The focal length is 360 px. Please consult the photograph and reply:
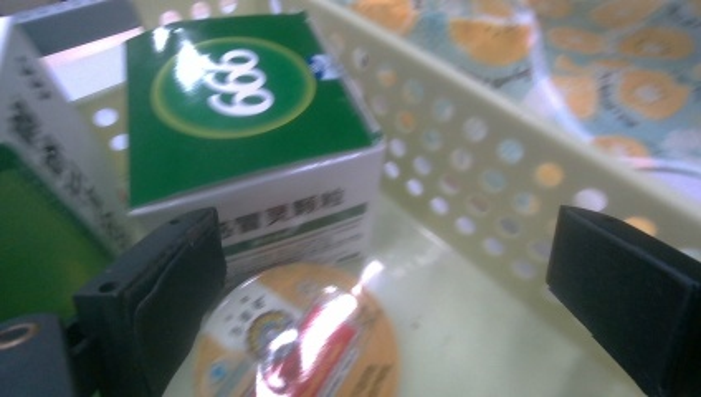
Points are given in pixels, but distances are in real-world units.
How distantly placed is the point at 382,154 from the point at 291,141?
1.16 inches

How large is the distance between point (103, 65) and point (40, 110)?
2.40 inches

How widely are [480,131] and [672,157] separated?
182 mm

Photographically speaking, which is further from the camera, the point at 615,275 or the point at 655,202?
the point at 655,202

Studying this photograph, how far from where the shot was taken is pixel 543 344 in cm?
15.4

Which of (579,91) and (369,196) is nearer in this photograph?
(369,196)

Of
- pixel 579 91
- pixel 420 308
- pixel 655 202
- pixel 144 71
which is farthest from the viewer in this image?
pixel 579 91

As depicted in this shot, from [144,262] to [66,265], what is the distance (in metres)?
0.065

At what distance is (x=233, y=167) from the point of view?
4.05 inches

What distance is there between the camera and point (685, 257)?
66 mm

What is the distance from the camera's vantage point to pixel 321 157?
0.356 feet

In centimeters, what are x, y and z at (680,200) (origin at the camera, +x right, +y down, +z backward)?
(9.5, 0.1, -10.1)

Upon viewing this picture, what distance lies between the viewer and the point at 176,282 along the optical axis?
69 mm

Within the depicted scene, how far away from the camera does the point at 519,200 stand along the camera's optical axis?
136 millimetres

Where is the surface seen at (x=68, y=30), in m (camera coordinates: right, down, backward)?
(-0.112, -0.067, -0.142)

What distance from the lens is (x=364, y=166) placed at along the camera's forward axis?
117 millimetres

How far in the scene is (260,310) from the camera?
13.2 cm
